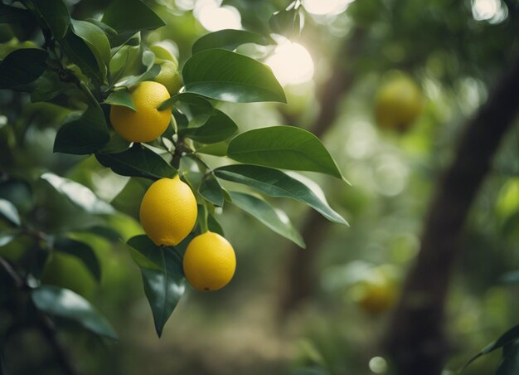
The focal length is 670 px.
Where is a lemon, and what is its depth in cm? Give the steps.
Location: (168, 211)
Edge pixels: (164, 244), (177, 175)
Apparent span = √((177 - 164)² + (244 - 175)²) = 70 px
True span ≈ 7.0 cm
Depth = focal length · true span / apparent span = 670 · 7.0 / 70 = 67.0 cm
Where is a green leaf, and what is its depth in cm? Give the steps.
Location: (277, 186)
Edge pixels: (219, 168), (346, 222)
Apparent span = √((346 - 219)² + (222 - 168)²) = 138 px
True span ≈ 15.0 cm
Depth = focal length · true span / apparent span = 670 · 15.0 / 138 = 72.8 cm
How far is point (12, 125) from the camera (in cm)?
98.7
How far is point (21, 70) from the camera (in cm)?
67.2
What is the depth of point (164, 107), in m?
0.670
